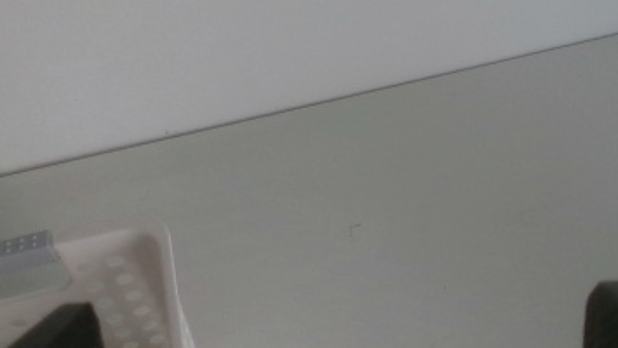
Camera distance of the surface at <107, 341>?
45.4 cm
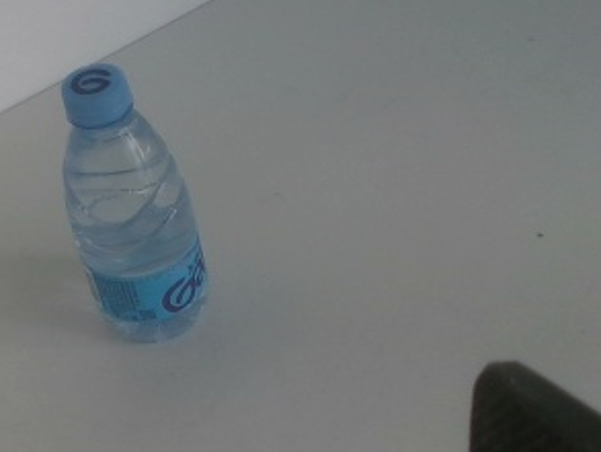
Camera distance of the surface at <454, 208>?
56.7 cm
